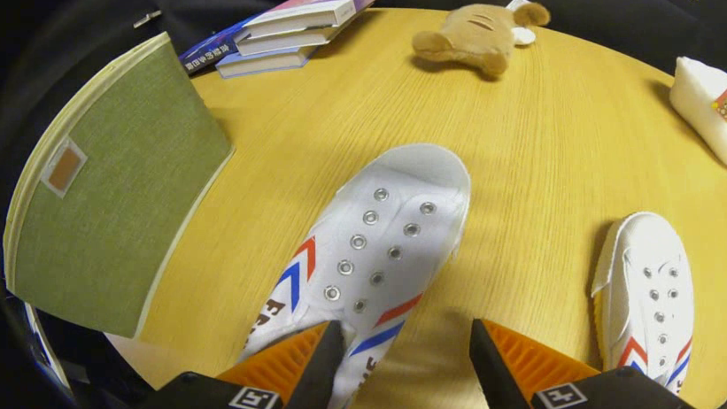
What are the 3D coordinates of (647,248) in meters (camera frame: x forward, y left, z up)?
(0.120, -0.183, -0.032)

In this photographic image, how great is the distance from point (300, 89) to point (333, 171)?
17.5 centimetres

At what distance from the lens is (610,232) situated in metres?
0.154

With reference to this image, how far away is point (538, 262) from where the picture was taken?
0.575 feet

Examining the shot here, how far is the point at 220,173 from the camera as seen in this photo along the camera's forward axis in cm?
28.8

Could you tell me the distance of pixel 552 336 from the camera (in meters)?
0.144

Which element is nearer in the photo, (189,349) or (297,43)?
(189,349)

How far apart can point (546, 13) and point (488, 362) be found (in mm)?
499

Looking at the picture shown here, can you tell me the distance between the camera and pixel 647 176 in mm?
185

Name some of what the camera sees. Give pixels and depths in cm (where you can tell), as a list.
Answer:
- green storage box (119, 191)
- wooden table (545, 147): 23.0 cm

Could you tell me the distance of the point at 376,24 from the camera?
0.457m

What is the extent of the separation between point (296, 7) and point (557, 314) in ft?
1.707

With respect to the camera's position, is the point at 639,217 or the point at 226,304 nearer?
the point at 639,217

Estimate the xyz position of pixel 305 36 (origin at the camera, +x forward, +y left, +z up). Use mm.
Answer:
(335, 92, 264)

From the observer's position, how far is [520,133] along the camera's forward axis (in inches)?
9.64

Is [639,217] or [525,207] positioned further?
[525,207]

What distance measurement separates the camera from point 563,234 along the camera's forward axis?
0.181m

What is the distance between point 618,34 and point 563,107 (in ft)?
1.460
